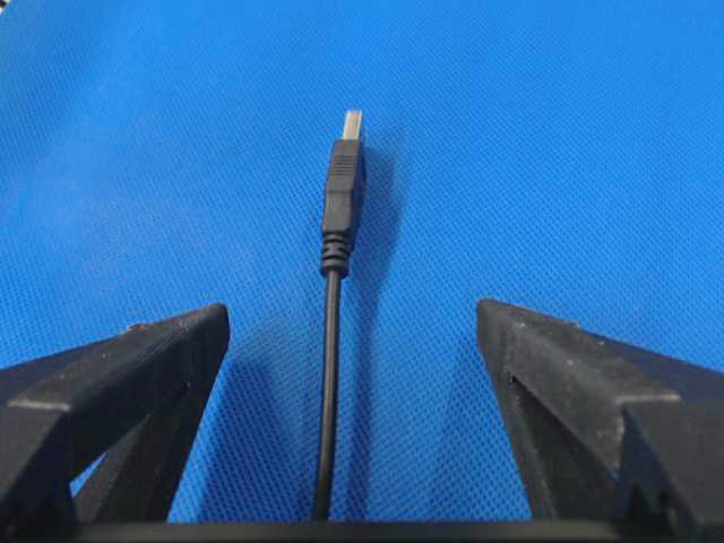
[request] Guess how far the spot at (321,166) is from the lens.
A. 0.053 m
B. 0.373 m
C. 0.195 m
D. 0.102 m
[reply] C
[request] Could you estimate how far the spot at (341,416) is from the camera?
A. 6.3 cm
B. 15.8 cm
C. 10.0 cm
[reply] B
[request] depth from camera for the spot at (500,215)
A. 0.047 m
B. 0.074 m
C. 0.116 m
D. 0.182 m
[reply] D
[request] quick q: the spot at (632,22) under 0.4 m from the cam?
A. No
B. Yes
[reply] B
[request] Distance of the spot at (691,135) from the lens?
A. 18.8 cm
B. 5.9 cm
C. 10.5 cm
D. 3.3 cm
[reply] A
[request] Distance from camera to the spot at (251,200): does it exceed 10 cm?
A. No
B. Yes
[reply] B
